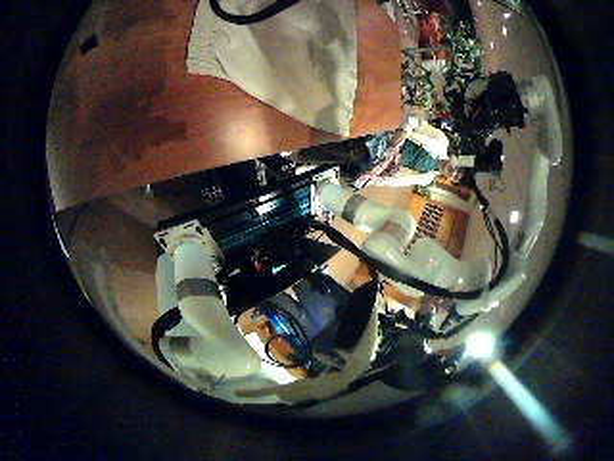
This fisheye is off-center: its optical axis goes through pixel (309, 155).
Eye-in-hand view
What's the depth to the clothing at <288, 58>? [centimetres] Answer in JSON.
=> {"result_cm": 25.2}
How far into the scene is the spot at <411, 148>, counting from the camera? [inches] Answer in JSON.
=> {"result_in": 40.2}
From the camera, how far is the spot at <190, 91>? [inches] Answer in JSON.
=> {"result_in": 7.1}
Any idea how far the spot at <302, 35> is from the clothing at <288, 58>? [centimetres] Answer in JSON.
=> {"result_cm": 7.3}
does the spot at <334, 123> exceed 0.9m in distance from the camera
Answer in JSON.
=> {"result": false}
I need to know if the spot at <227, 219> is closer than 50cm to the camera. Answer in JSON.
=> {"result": true}
